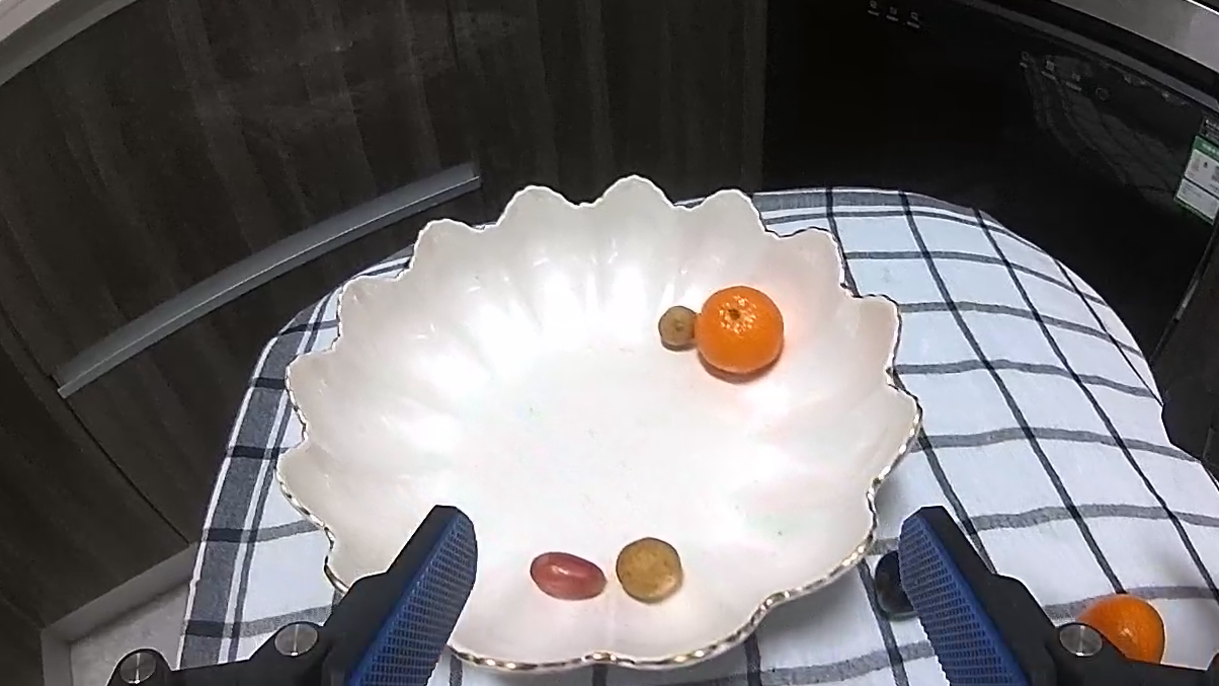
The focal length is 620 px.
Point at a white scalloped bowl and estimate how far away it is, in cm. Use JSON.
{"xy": [412, 388], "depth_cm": 30.9}
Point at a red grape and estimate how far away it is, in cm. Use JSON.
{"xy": [569, 573], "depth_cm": 23.6}
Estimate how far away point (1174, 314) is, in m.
0.450
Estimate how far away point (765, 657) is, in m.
0.229
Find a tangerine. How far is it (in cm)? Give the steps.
Pixel: (741, 329)
Edges: (739, 286), (739, 380)
Size in pixels = 380 - 286 = 94 px
Real size ~ 4.9 cm
Depth = focal length * real size / size in pixels = 620 * 4.9 / 94 = 32.3 cm
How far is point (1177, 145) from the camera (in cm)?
38.3
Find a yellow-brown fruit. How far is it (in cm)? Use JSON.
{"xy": [650, 567], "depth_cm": 22.8}
